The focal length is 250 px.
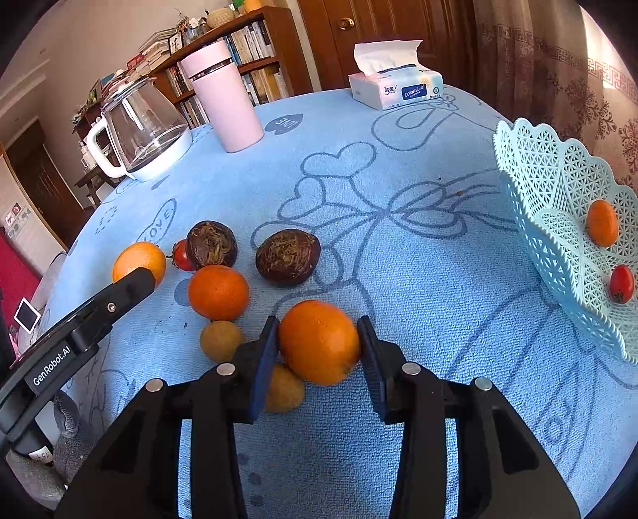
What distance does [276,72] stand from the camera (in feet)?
2.81

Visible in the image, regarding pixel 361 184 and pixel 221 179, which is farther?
pixel 221 179

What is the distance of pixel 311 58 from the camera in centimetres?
90.4

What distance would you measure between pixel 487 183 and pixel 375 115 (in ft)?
0.58

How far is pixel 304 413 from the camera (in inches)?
4.13

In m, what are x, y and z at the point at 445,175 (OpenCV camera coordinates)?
(0.111, -0.075, 0.181)

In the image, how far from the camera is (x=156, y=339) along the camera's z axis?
5.89 inches

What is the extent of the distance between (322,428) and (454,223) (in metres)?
0.15

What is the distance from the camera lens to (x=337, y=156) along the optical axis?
0.23 metres

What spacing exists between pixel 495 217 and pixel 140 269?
9.69 inches

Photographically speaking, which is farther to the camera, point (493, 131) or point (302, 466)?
point (493, 131)

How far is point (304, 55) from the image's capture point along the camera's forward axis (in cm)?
89.4

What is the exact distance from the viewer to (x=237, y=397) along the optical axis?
0.220ft

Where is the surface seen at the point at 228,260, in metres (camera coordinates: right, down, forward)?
(-0.063, -0.001, 0.167)

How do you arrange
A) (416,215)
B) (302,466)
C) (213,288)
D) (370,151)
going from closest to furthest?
(302,466) < (213,288) < (416,215) < (370,151)

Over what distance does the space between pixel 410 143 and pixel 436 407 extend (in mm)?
239

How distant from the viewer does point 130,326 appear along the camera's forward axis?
16.3 cm

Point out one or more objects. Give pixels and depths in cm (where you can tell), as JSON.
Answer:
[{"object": "cherry tomato", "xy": [181, 255], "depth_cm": 16.6}, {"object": "red tomato", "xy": [621, 283]}, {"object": "light-blue lattice basket", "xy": [558, 223]}]
